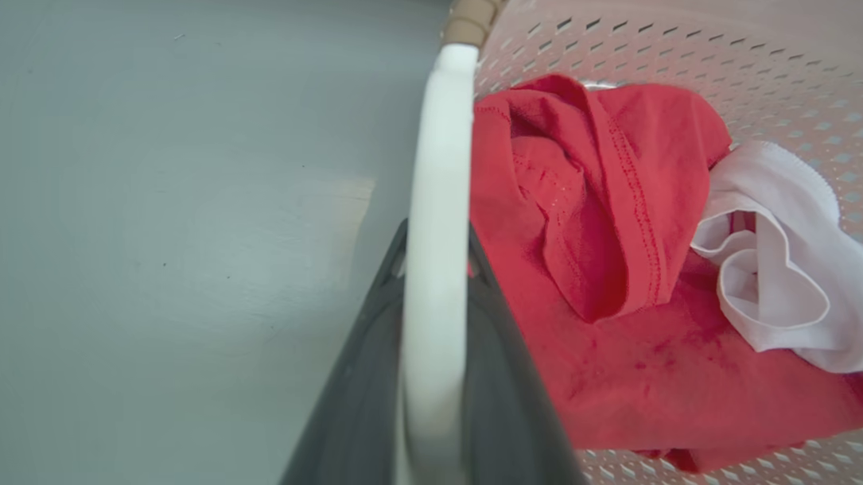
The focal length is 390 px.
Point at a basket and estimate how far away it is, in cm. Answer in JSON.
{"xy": [749, 9], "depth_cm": 15.6}
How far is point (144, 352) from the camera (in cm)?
20.4
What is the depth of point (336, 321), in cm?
22.8
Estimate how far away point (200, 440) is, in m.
0.204
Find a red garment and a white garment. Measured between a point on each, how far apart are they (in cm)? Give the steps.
Red garment: pixel (593, 160), depth ≈ 17.1 cm
White garment: pixel (816, 296), depth ≈ 16.8 cm
Difference across the image ≈ 11.9 cm
Depth difference = 17.1 - 16.8 = 0.3 cm
Distance = √(difference across the image² + depth difference²) = √(11.9² + 0.3²) = 11.9 cm
